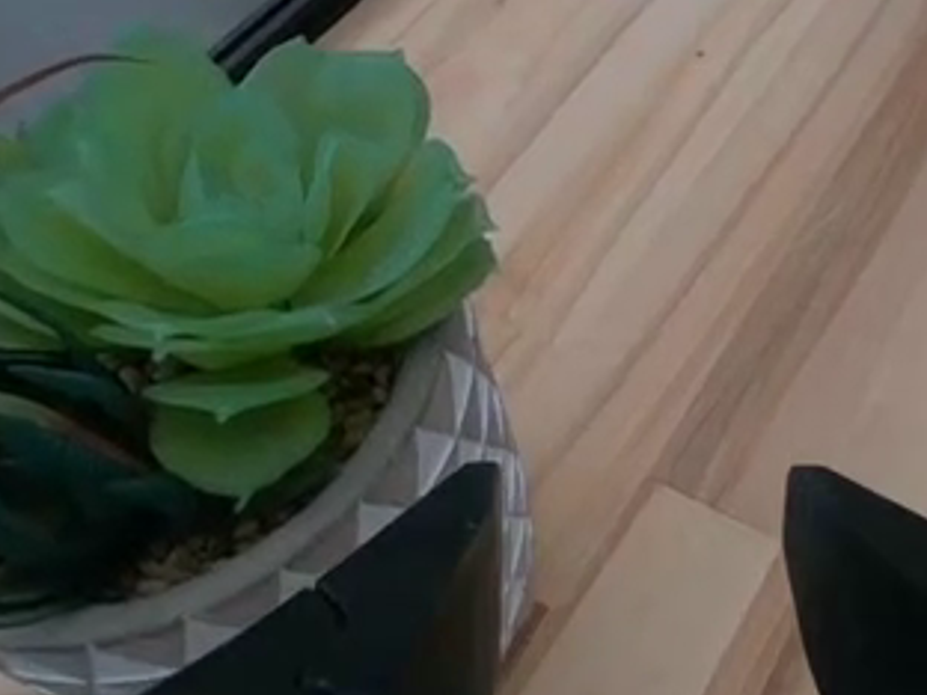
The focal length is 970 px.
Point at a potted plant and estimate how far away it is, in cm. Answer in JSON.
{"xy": [167, 390], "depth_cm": 14.8}
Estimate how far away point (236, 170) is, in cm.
17.4
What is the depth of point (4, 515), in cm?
14.9
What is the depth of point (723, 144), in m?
0.384
